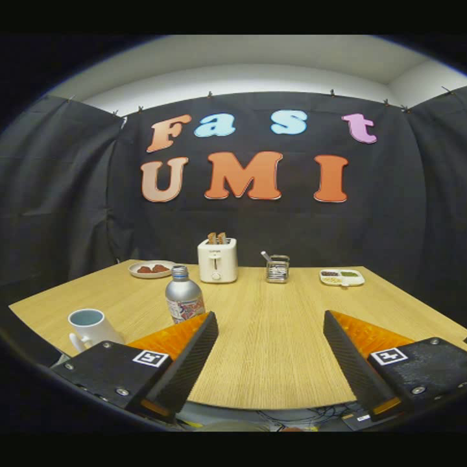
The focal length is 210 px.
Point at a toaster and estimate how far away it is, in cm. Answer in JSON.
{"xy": [217, 259], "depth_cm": 76.3}
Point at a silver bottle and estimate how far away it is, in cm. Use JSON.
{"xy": [183, 296], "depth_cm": 36.0}
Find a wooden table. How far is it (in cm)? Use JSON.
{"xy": [272, 350], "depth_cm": 36.8}
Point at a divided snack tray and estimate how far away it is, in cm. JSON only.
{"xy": [342, 277], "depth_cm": 78.1}
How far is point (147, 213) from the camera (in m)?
1.114
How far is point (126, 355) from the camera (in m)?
0.064
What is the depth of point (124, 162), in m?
1.074
